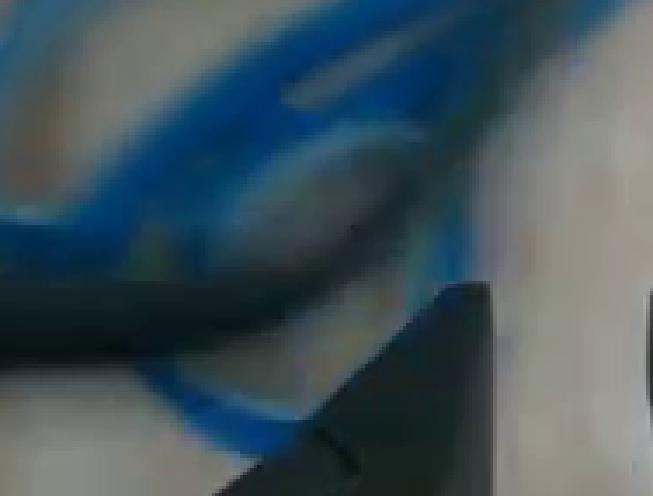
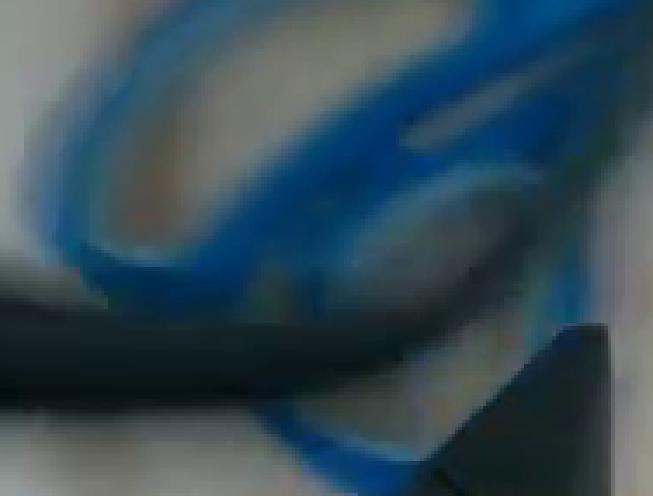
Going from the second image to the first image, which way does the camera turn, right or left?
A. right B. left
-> A
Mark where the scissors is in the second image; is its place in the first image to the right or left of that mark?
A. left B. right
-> A
